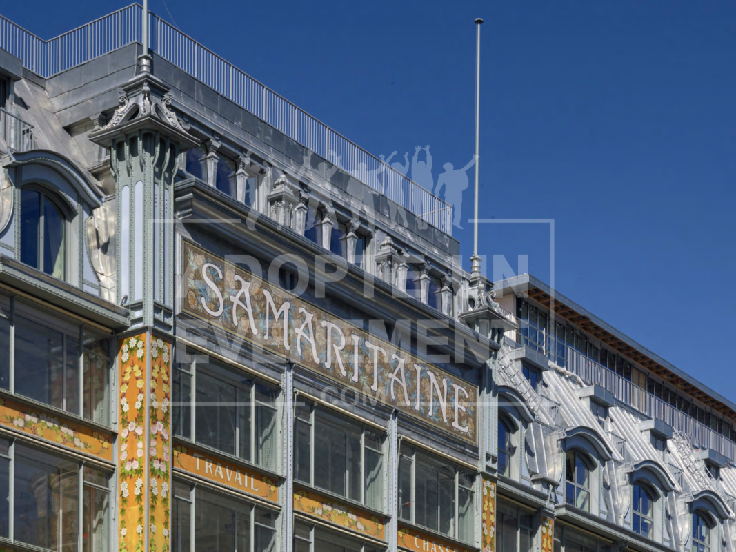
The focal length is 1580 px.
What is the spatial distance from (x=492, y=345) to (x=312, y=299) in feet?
28.6

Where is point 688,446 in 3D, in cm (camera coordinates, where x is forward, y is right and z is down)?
(6464, 1304, 693)

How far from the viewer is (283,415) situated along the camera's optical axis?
129 feet

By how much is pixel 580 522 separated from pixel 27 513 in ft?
79.5

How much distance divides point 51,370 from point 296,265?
8.06 m

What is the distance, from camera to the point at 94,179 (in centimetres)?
3812

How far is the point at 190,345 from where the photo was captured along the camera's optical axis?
121 ft

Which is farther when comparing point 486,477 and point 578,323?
point 578,323

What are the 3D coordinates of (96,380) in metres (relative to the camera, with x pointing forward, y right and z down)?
(35.66, -6.12, 2.36)

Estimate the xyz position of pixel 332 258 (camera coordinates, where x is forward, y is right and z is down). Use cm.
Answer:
(4124, -92, -46)

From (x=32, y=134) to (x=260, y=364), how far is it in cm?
781

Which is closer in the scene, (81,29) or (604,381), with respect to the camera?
(81,29)

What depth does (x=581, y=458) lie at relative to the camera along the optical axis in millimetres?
54112

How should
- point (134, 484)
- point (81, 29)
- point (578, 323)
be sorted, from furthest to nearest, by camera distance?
point (578, 323) → point (81, 29) → point (134, 484)

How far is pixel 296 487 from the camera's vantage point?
39140mm

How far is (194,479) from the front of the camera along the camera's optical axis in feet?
119

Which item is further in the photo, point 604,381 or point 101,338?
point 604,381

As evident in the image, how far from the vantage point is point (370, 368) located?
42941mm

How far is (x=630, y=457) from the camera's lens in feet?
189

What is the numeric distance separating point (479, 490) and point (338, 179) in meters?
10.0

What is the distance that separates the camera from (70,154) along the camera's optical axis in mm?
39111

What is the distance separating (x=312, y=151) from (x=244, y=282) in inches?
292

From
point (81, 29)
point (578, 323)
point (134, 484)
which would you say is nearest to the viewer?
point (134, 484)
